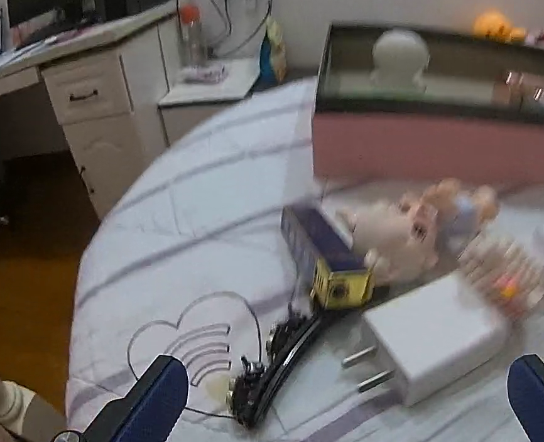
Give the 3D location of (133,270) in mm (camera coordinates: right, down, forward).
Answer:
(-74, 25, 196)

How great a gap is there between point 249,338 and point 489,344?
9.7 cm

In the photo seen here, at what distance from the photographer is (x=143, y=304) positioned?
178 mm

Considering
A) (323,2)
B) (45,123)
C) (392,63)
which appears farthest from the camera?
(45,123)

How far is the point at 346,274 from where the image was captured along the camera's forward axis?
14.5 centimetres

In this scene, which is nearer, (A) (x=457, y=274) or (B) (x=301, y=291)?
(A) (x=457, y=274)

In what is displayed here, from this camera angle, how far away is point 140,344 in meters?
0.160

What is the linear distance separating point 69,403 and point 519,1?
1.549 metres

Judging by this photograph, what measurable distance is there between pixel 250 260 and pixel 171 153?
14.2cm

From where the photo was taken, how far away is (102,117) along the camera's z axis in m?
1.035

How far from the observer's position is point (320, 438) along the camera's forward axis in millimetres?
120

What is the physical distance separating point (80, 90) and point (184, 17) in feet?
1.489

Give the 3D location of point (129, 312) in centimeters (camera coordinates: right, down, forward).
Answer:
(-7.0, 4.2, 17.5)

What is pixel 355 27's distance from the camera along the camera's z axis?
38.0 centimetres

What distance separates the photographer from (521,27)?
106.8 cm

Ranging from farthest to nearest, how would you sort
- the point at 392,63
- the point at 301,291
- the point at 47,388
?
the point at 47,388 → the point at 392,63 → the point at 301,291

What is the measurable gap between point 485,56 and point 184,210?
14.41 inches

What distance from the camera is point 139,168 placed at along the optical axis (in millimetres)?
1148

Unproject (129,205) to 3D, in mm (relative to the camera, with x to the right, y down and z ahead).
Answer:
(-95, -11, 244)

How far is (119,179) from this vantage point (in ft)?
3.891

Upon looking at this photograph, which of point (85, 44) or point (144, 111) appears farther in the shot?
point (144, 111)

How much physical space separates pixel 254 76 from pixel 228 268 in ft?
3.726

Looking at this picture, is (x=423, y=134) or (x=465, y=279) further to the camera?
(x=423, y=134)
